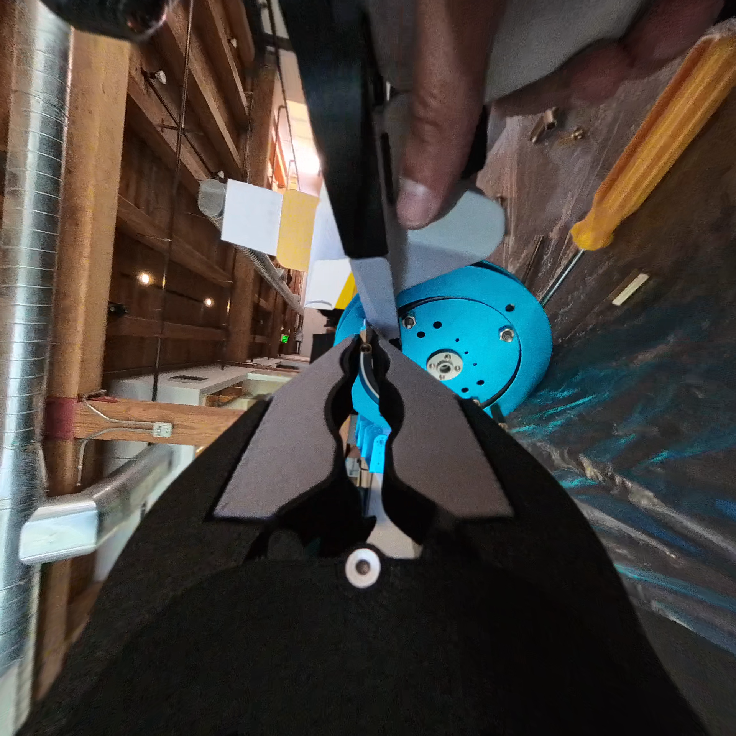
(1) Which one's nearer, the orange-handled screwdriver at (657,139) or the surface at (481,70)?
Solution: the surface at (481,70)
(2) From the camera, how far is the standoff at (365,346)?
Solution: approximately 13.8 cm
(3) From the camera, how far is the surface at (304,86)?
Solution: approximately 7.6 cm
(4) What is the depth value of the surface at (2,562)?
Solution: approximately 203.9 cm
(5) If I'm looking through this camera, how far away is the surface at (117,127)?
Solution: approximately 248.3 cm
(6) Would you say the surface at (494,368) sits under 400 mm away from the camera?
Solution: yes
